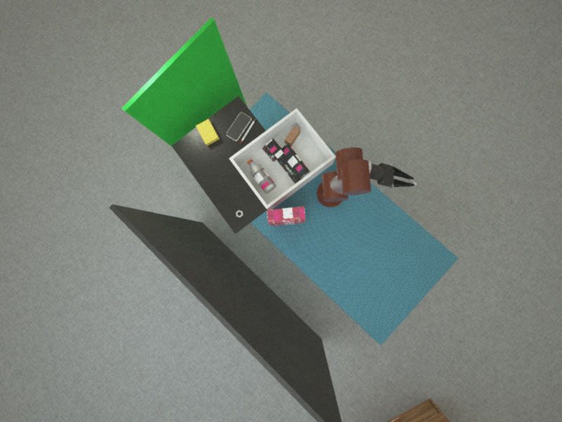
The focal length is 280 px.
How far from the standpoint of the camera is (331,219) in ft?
4.505

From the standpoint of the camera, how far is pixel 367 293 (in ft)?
4.345

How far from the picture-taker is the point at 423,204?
2.146 m

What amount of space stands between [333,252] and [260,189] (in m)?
0.474

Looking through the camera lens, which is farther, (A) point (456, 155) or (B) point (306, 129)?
(A) point (456, 155)

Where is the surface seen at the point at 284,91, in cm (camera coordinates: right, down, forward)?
(2.6, -99.1, 231.5)

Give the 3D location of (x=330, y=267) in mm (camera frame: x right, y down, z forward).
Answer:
(240, 274, 1348)

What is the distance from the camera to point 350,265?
1344 millimetres

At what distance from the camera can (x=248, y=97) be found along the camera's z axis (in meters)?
2.329

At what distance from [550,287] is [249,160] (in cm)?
236.0

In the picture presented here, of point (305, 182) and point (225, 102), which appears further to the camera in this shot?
point (225, 102)

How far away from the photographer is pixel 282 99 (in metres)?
2.309

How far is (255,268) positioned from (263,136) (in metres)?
1.172

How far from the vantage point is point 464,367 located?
6.573 ft

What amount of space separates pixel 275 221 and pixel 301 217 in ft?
0.361

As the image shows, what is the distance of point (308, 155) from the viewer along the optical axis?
1412mm

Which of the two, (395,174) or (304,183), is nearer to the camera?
(395,174)
